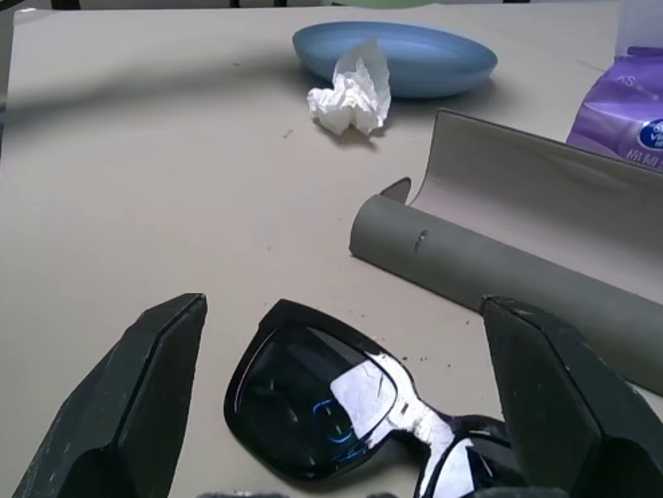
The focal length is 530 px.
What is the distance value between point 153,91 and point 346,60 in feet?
0.504

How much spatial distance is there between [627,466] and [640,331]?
0.470ft

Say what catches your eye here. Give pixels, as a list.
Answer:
- blue plate (395, 58)

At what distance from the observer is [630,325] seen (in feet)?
0.664

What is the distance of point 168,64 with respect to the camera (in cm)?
46.9

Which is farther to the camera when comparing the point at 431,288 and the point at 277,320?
the point at 431,288

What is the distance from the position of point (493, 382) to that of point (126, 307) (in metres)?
0.147

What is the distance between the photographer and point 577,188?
10.52 inches

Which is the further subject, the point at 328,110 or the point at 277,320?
the point at 328,110

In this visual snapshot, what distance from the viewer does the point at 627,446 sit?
0.250 ft

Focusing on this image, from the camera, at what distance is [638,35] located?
0.363 metres

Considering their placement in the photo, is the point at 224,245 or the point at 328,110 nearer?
the point at 224,245

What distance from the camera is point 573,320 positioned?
213 millimetres

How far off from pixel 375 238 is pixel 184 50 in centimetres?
36.6

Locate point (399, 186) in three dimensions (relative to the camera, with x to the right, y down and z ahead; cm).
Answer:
(3.5, -3.2, 27.4)

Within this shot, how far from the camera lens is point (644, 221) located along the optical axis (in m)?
0.258

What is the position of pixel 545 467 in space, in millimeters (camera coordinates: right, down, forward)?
(37, 38, 92)

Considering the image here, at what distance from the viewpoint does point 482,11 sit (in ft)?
2.688
